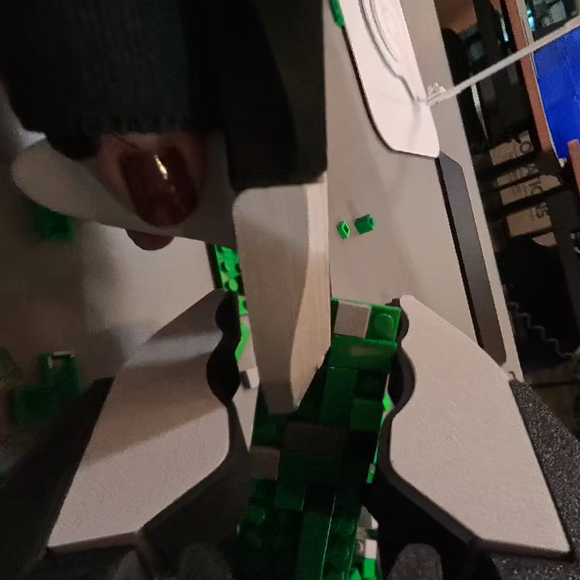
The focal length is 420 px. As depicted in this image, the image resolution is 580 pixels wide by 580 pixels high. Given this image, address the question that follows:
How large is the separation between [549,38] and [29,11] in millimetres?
411

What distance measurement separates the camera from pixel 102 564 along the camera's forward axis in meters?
0.056

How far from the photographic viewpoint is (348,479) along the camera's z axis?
10.2 centimetres

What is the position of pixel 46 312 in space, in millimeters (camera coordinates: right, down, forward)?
(-67, 7, 119)

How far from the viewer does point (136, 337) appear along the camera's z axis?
13.8 centimetres

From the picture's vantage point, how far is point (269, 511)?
0.106 meters

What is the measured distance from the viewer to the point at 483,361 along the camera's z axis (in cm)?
9.3

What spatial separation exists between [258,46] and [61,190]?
1.88 inches

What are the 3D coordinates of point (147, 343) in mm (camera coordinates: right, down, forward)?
(-34, 14, 103)

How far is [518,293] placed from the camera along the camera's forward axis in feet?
5.211

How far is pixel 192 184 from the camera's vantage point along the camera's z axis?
3.08 inches

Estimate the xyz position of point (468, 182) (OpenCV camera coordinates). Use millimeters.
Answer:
(233, -135, 544)

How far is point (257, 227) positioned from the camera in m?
0.071

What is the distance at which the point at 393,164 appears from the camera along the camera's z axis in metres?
0.352
